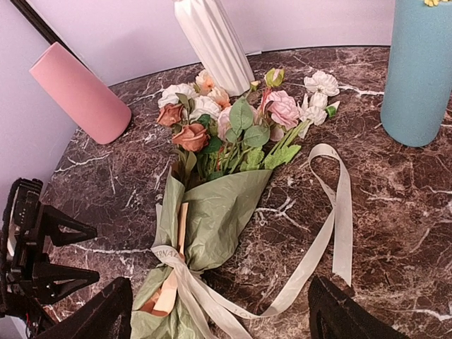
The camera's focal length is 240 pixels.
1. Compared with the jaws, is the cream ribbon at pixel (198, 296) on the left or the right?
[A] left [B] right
A
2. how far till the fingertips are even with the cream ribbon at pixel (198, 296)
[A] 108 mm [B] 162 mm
A
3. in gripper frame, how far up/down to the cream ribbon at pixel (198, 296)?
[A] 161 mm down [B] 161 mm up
A
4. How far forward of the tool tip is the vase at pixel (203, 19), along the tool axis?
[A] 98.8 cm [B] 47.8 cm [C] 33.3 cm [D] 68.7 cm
C
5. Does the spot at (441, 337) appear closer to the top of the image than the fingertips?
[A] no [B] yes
A
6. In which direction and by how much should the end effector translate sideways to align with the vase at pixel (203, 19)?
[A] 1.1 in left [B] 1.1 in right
A
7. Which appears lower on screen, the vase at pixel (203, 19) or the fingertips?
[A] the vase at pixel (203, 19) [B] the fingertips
B
